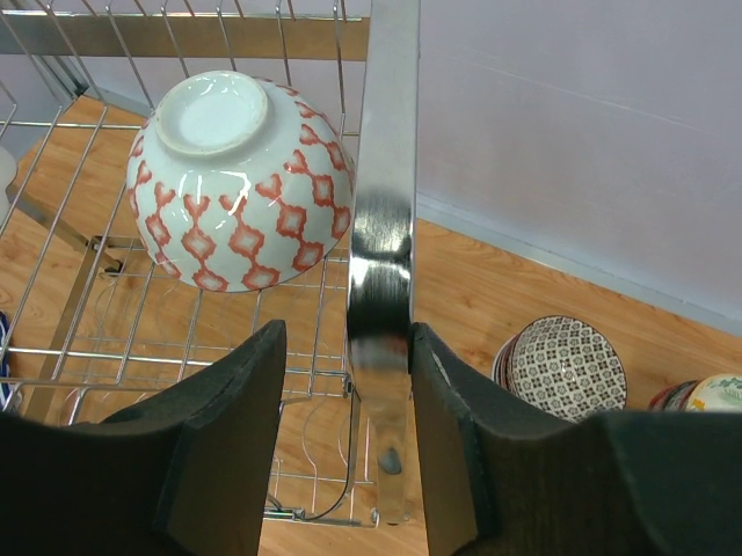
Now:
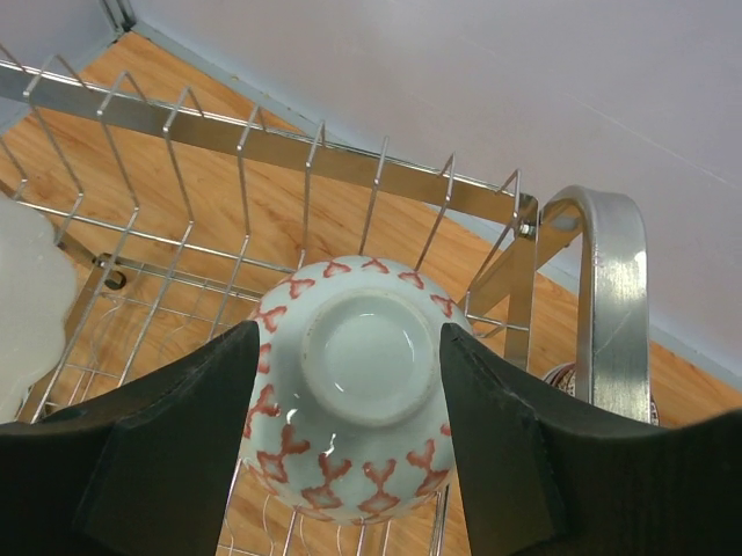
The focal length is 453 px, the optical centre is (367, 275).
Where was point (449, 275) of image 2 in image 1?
hidden
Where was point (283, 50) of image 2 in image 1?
hidden
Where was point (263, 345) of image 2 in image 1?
moved
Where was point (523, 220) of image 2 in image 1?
moved
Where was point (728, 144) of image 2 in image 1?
[615, 69]
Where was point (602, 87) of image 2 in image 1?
[479, 41]
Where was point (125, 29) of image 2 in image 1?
[78, 95]
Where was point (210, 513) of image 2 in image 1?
on the gripper
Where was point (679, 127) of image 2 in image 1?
[564, 63]
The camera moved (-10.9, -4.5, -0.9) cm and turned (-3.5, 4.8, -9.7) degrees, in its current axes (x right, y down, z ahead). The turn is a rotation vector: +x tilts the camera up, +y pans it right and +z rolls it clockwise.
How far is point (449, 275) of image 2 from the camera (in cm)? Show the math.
Same point in image 1: hidden, so can't triangulate
Depth ≈ 60.4 cm
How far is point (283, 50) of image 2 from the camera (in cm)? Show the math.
Same point in image 1: hidden, so can't triangulate
Depth ≈ 59.4 cm
